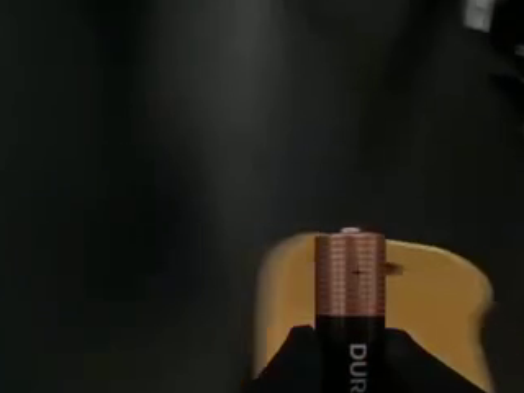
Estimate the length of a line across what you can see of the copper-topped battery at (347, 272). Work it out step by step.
True span: about 1.2 cm
Opposite edges: (316, 272), (383, 272)
Apparent span = 383 - 316 = 67 px
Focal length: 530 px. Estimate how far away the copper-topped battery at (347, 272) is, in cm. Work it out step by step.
Depth = focal length * true span / apparent span = 530 * 1.2 / 67 = 9.5 cm
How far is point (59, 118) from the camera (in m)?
0.326
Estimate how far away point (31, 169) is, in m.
0.300
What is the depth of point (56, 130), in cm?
32.0
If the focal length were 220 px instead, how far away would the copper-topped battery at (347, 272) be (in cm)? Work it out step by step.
Depth = focal length * true span / apparent span = 220 * 1.2 / 67 = 3.9 cm
